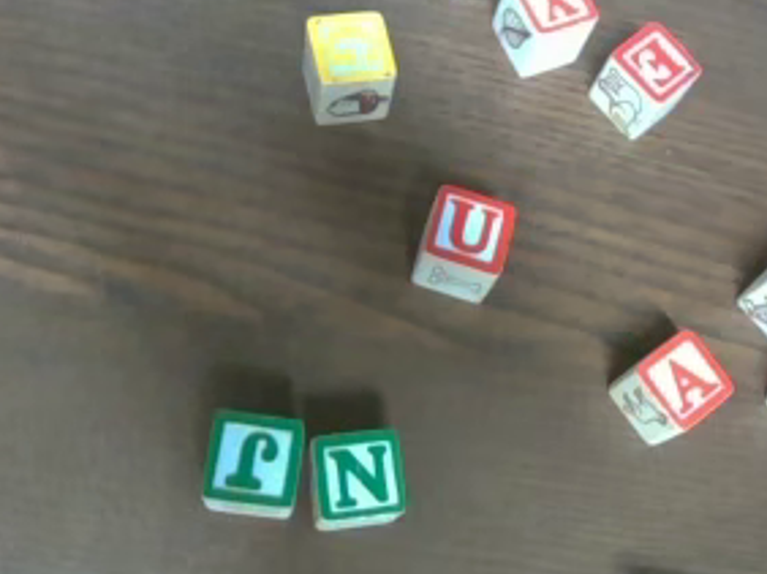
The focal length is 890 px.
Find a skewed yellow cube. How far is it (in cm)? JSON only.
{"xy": [349, 55], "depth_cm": 33.9}
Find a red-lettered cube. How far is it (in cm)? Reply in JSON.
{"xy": [469, 227], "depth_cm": 33.0}
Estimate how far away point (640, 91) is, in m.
0.364
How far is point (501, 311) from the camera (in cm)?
35.7
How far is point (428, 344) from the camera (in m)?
0.347
